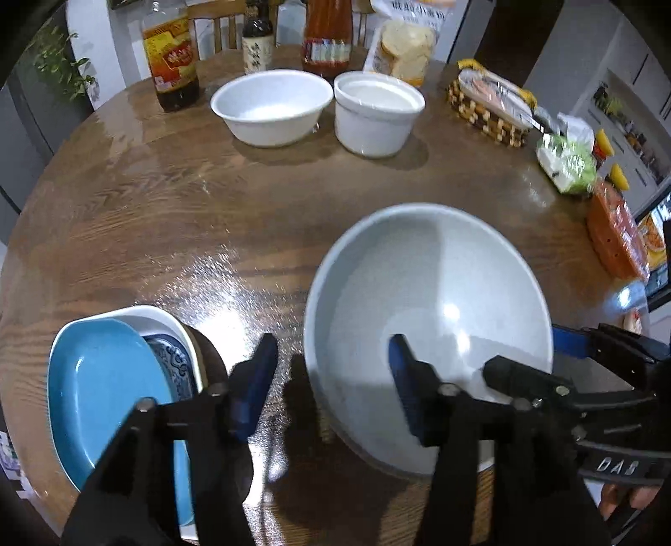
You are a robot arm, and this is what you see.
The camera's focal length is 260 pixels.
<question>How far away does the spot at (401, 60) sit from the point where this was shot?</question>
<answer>~26.6 centimetres.</answer>
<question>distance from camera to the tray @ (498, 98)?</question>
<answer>~29.0 centimetres.</answer>
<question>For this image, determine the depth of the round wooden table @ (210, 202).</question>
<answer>~18.9 centimetres.</answer>
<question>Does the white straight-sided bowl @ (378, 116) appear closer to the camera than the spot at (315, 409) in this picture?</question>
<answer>No.</answer>
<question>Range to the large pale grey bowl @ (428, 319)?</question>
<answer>~16.4 centimetres.</answer>
